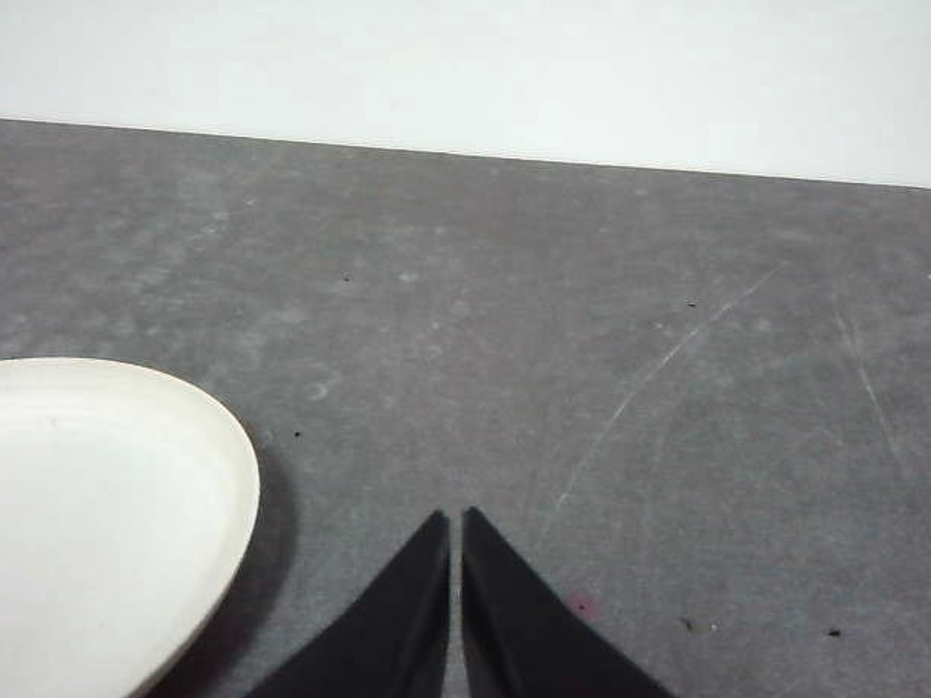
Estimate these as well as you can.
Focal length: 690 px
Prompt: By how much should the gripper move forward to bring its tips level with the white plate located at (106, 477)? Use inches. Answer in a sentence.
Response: Only counting the approach direction, the white plate located at (106, 477) is forward of the fingertip plane by 5.7 in.

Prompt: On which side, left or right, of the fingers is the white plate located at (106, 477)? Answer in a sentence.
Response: The white plate located at (106, 477) is positioned to the gripper's left.

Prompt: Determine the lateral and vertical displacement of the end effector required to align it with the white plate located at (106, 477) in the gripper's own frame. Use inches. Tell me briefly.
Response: The gripper should go 5.6 in left and 2.9 in down.

